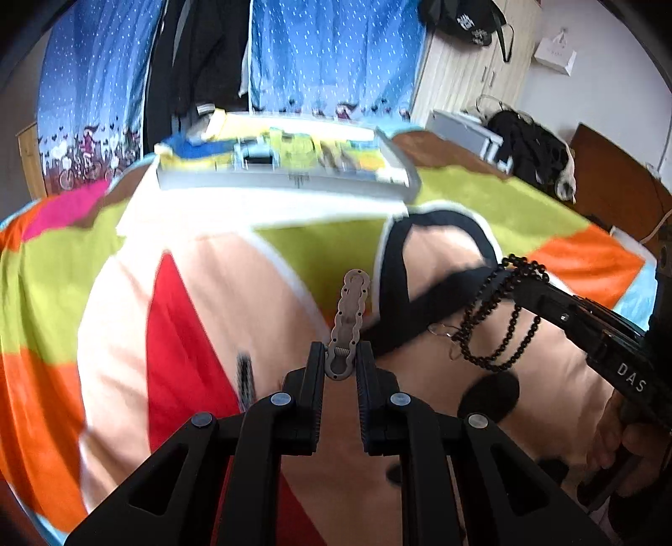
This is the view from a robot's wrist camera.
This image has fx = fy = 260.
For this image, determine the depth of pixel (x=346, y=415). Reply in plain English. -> It's roughly 0.208 m from the lens.
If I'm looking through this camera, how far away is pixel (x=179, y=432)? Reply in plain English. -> Around 0.057 m.
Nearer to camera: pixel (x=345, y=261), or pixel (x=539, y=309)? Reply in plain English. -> Pixel (x=539, y=309) is the nearer one.
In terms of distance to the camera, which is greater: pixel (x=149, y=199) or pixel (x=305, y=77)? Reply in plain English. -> That's pixel (x=305, y=77).
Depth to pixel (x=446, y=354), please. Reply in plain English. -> I'd estimate 0.266 m.
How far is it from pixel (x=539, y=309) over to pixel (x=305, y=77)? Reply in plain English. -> Close to 0.995 m.
